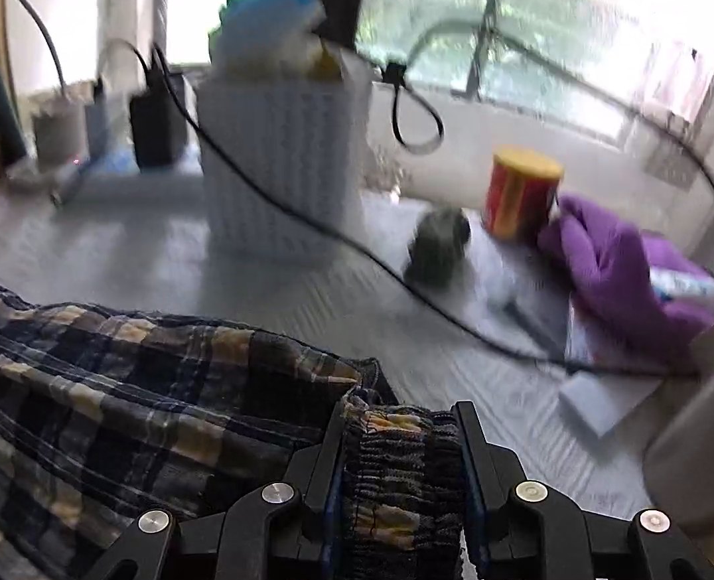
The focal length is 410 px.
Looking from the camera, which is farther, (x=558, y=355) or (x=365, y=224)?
(x=365, y=224)

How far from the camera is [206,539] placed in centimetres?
6.4

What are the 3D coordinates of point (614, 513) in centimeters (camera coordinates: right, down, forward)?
(11.4, 10.1, 13.7)

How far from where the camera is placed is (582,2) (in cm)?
118.5

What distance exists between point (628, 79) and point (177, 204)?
1.859 m

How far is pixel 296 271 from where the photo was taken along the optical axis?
253 mm

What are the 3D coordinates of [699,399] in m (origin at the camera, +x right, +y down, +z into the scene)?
(0.138, 0.043, 0.119)

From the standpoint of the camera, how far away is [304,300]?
235mm

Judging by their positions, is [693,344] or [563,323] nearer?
[693,344]

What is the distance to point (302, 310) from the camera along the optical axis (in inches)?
9.03

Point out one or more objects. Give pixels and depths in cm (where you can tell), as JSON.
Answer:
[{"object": "pants", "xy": [75, 389], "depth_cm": 15.6}, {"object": "red can", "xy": [520, 193], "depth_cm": 27.6}, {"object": "black cable", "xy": [407, 283]}, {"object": "bunched elastic waistband", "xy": [401, 488]}]

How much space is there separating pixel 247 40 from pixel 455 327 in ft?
0.645

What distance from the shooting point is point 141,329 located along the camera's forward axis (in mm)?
191

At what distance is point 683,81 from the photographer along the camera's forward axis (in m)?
1.163

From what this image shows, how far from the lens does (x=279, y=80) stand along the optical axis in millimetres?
189

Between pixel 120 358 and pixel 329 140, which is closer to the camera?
pixel 120 358

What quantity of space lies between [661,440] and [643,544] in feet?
0.423

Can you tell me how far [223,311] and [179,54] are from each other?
76.43 inches
